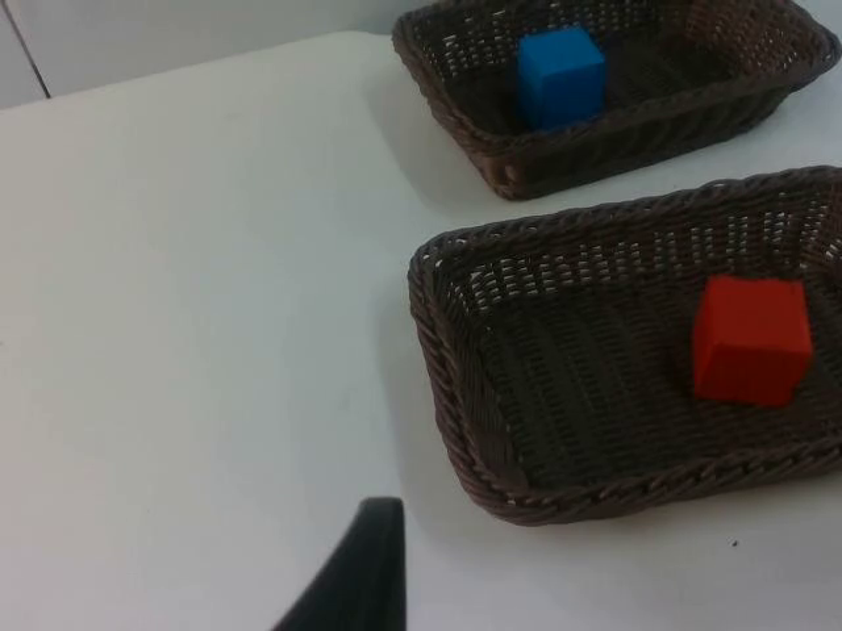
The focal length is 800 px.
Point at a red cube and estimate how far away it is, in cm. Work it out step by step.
Pixel: (749, 337)
Opposite edges: (747, 402), (757, 279)
Span in pixels = √((757 - 747)² + (402 - 279)²) = 123 px
Real span ≈ 6.7 cm
Depth = focal length × real span / span in pixels = 800 × 6.7 / 123 = 43.6 cm
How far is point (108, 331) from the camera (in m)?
0.526
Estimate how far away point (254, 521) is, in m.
0.434
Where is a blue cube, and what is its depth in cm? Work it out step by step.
Pixel: (562, 75)
Opposite edges: (518, 85), (605, 72)
Span in pixels = √((605 - 518)² + (85 - 72)²) = 88 px
Real span ≈ 6.5 cm
Depth = focal length × real span / span in pixels = 800 × 6.5 / 88 = 59.1 cm
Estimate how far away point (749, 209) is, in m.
0.493
